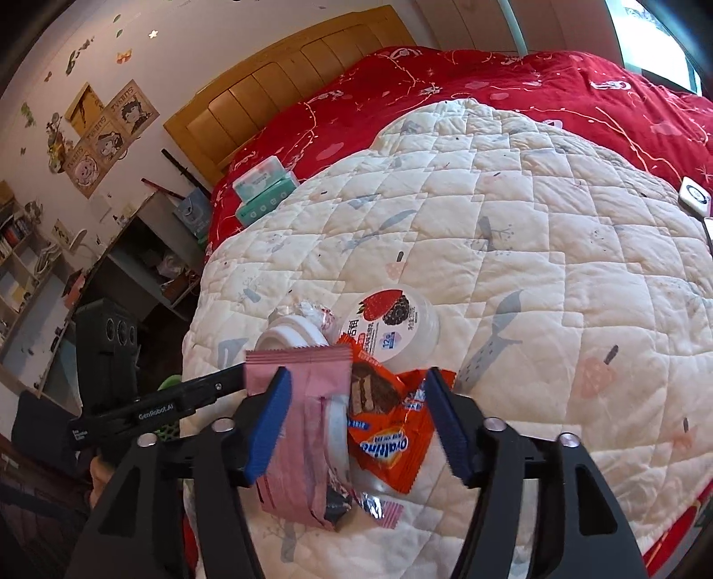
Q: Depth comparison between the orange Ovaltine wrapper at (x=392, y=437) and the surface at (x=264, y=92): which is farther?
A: The surface at (x=264, y=92)
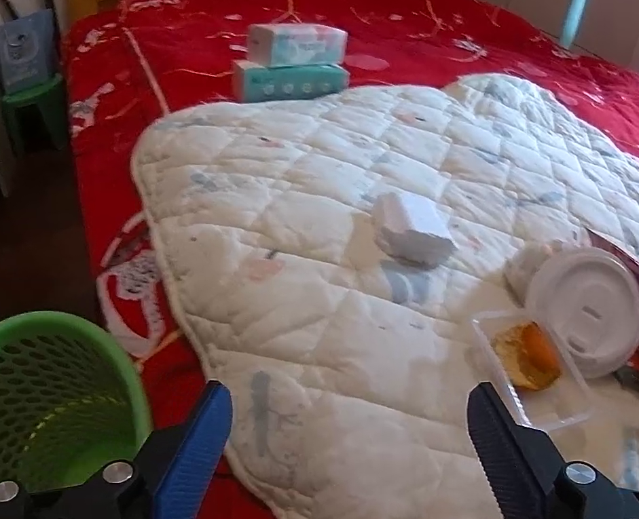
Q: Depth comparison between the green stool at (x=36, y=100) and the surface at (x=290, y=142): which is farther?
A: The green stool at (x=36, y=100)
